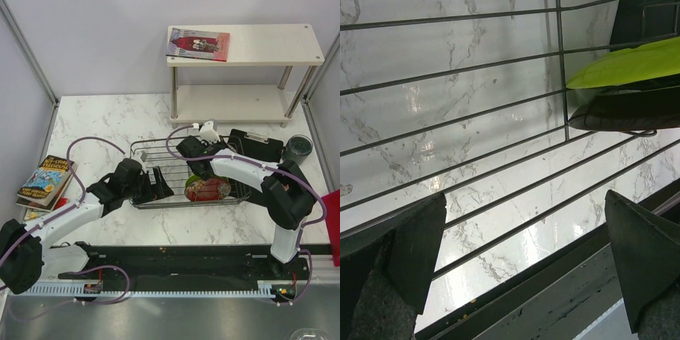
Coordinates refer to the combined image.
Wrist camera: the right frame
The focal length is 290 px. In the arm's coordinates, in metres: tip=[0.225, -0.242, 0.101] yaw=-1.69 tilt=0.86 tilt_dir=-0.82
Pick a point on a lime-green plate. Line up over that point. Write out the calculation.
Lime-green plate: pixel (656, 56)
Going straight down, the gripper lands at: (453, 163)
Offset right in the picture ≈ 0.088 m
Offset up in the picture ≈ 0.074 m
Picture right, in the arm's axes = (cos(yaw), sin(yaw)) = (cos(-1.69), sin(-1.69)) = (-0.119, -0.993)
Picture up, in the arm's axes = (-sin(yaw), cos(yaw)) = (0.993, -0.119)
Move = offset right * picture right + offset up * picture up = 0.088 * (-0.119, -0.993) + 0.074 * (0.993, -0.119) = (0.063, -0.096) m
Goal = tip + move = (0.225, -0.242) + (0.063, -0.096) = (0.288, -0.338) m
Distance to move = sqrt(0.063^2 + (-0.096)^2) = 0.115 m
Lined up already (within 0.02 m)? 0.115 >= 0.02, so no
